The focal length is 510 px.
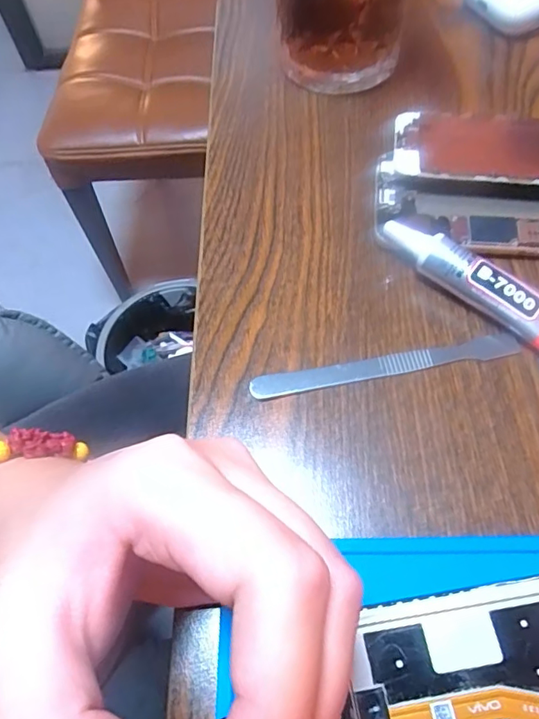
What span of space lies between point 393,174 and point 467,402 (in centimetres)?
13.3

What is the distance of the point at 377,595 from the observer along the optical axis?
0.177 m

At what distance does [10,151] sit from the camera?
1.595 m

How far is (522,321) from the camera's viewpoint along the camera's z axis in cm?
22.7

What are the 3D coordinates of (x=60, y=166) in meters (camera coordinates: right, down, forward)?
(-0.319, -0.291, 0.824)

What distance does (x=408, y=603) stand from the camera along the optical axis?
0.568 ft

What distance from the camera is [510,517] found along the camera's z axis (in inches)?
7.62

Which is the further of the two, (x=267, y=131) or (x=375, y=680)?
(x=267, y=131)

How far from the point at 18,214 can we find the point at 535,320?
5.103 feet

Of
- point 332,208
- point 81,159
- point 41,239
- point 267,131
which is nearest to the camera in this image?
point 332,208

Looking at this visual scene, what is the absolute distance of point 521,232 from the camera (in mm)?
259

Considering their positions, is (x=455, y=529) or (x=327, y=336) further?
(x=327, y=336)

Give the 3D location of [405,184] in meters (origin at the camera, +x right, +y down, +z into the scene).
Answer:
(0.071, -0.090, 0.278)

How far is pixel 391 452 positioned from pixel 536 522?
60 millimetres

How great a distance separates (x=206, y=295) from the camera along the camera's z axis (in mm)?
256

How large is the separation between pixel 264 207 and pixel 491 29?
20.6 cm

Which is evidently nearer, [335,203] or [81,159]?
[335,203]

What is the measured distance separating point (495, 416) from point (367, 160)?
0.160 metres

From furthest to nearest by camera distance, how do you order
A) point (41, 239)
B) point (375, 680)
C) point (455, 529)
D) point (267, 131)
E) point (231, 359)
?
point (41, 239)
point (267, 131)
point (231, 359)
point (455, 529)
point (375, 680)

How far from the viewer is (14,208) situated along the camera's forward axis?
59.12 inches

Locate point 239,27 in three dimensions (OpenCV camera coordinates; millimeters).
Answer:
(-20, -221, 372)

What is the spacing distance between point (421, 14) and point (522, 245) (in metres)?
0.203

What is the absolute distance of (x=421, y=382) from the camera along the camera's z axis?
225 millimetres
